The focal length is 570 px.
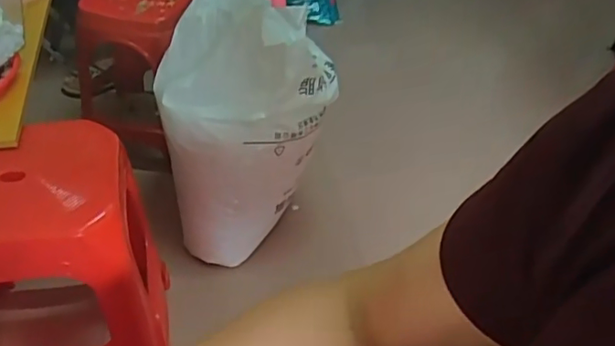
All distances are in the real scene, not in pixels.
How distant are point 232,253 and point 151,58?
54.5 cm

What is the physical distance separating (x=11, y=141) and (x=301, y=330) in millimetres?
668

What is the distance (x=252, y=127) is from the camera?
3.642ft

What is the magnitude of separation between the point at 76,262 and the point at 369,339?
0.54 m

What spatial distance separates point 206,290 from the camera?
1.30m

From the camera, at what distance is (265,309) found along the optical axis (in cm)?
39.8

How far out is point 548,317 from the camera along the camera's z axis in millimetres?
260

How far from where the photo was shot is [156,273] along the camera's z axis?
112.3 cm

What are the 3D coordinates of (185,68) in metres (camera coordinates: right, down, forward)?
(-0.273, -0.231, 1.222)

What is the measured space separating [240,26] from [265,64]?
0.09m

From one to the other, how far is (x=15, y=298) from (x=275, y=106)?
2.263 ft

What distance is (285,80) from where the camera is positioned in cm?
107.3

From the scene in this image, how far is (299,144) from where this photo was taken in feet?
3.97

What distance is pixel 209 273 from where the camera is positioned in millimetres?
1310

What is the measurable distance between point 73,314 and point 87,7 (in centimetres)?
73.4

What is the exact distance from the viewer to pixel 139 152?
155.6cm

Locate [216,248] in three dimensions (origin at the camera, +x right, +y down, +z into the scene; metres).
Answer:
(-0.215, 0.174, 1.275)

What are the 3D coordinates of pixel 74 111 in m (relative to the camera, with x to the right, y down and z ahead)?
(-0.775, -0.203, 1.785)
